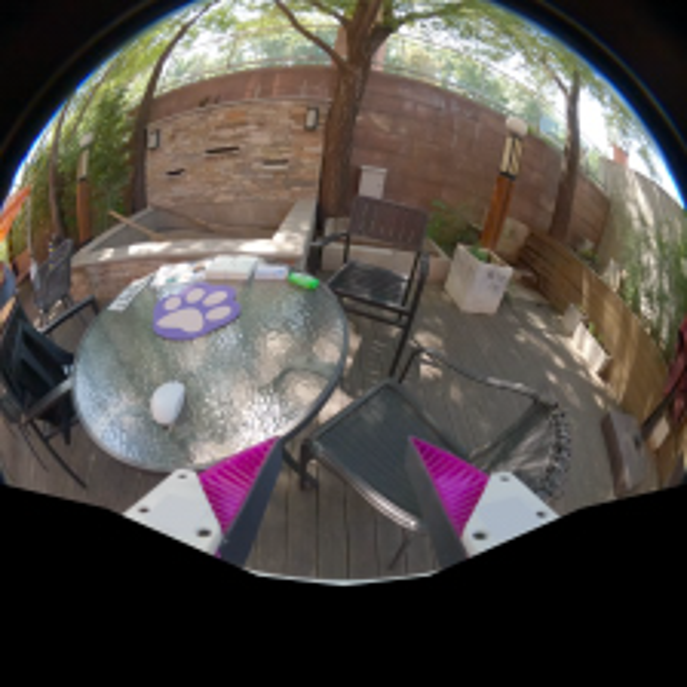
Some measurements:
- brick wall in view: Yes
